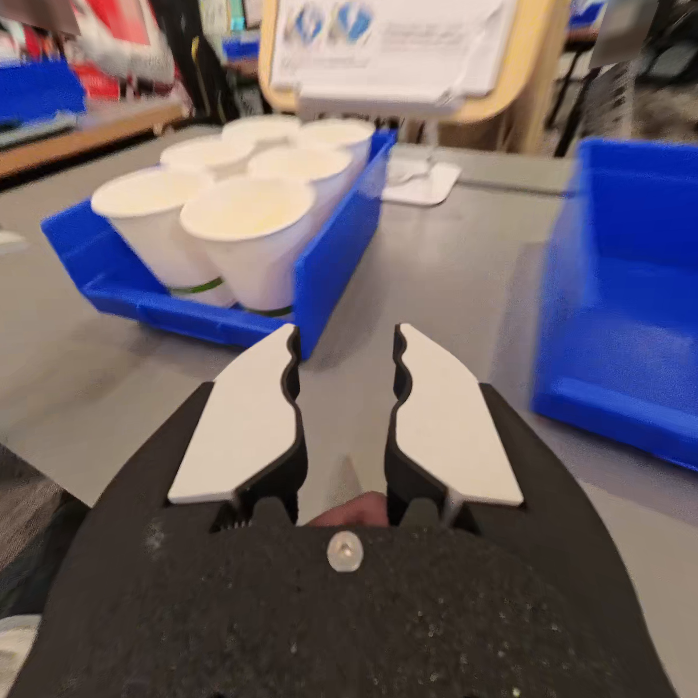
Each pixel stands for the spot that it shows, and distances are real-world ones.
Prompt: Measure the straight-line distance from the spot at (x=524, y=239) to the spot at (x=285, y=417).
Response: 40.3 centimeters.

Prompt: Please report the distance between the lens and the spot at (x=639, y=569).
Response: 15.2 centimeters.

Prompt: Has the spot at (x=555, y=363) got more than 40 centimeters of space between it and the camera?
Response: No.

